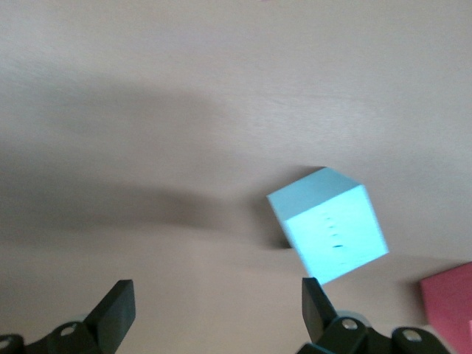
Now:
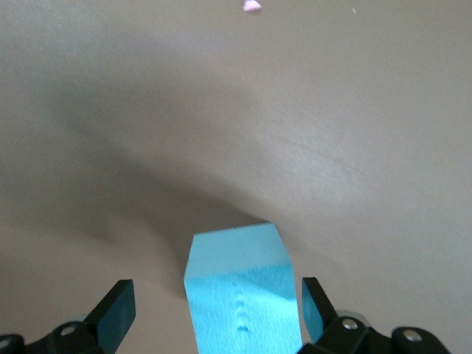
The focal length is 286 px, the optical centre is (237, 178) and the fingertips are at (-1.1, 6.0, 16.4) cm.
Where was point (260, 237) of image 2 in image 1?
[323, 178]
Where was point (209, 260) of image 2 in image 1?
[293, 205]
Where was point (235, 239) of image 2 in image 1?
[304, 186]
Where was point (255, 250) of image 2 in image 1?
[325, 187]
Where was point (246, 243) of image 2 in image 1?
[315, 185]
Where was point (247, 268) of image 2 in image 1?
[327, 199]
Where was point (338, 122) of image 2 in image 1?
[357, 68]
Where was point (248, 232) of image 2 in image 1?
[311, 178]
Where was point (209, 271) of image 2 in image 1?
[299, 210]
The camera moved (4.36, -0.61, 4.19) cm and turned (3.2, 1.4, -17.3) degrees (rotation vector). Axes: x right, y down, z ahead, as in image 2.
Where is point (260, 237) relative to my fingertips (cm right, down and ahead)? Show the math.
Same point in image 1: (323, 178)
Lens distortion: small
Corrected for the turn = (323, 178) rotated by (-3.2, -1.4, 17.3) degrees = (310, 218)
Disparity in x = 310 - 260 = 50 px
Pixels from centre = 310 - 237 = 73 px
Depth = (focal length * move right - pixels from centre * move ahead) / disparity = (286 * 4.36 - 73 * 4.19) / 50 = (1246.96 - 305.87) / 50 = 941.09 / 50 = 18.8 cm
Right of the camera = (x - centre x) * depth / focal length = (260 - 237) * 18.8 / 286 = 1.5 cm
Down from the camera = (y - centre y) * depth / focal length = (237 - 178) * 18.8 / 286 = 3.9 cm
From the fingertips = (right, down, depth) - fingertips = (1.5, 3.9, 18.8) - (-1.1, 6.0, 16.4) = (2.6, -2.1, 2.4) cm
Is that point where the fingertips would close? no
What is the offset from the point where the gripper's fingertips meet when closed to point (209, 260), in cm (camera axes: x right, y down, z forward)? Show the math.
Same point in image 1: (293, 205)
Lens distortion: small
Corrected for the turn = (293, 205) rotated by (-3.2, -1.4, 17.3) degrees = (273, 235)
Disparity in x = 273 - 209 = 64 px
Pixels from centre = 273 - 237 = 36 px
Depth = (focal length * move right - pixels from centre * move ahead) / disparity = (286 * 4.36 - 36 * 4.19) / 64 = (1246.96 - 150.84) / 64 = 1096.12 / 64 = 17.1 cm
Right of the camera = (x - centre x) * depth / focal length = (209 - 237) * 17.1 / 286 = -1.7 cm
Down from the camera = (y - centre y) * depth / focal length = (260 - 178) * 17.1 / 286 = 4.9 cm
From the fingertips = (right, down, depth) - fingertips = (-1.7, 4.9, 17.1) - (-1.1, 6.0, 16.4) = (-0.6, -1.1, 0.7) cm
Is that point where the fingertips would close? maybe
